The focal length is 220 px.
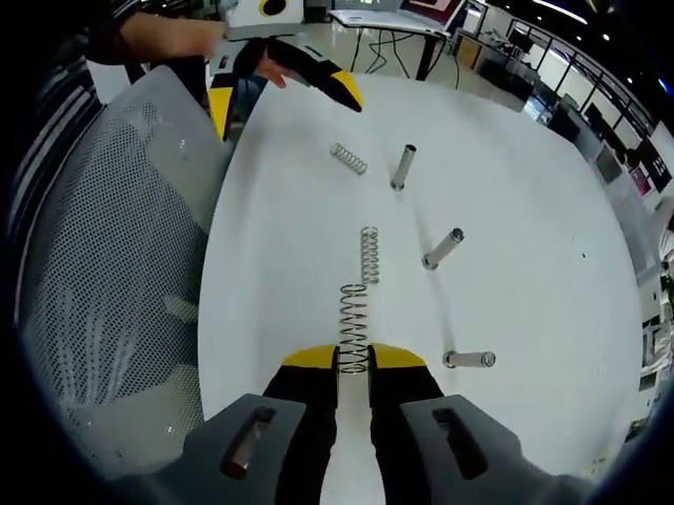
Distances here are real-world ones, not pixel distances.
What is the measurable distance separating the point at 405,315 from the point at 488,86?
4609 mm

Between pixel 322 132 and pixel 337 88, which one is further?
pixel 322 132

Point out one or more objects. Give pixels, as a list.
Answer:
- grey mesh chair (117, 263)

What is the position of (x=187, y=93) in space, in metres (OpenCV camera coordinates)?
(-0.196, -0.192, 0.170)

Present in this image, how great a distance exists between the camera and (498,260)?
214 mm

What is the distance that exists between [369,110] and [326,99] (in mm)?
81

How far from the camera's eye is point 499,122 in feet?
1.26

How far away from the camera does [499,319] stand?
183mm

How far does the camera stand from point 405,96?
36.4 centimetres

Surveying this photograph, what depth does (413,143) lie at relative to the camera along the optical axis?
287mm

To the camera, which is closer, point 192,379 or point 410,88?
point 192,379

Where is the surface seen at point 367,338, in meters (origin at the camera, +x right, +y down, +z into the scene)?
(0.017, 0.074, 0.171)

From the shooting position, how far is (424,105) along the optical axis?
13.89 inches

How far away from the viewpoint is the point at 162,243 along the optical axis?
6.46 inches

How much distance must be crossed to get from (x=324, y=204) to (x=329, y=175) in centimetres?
4.3

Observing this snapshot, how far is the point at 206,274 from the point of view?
0.18 metres

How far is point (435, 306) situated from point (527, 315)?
129 millimetres
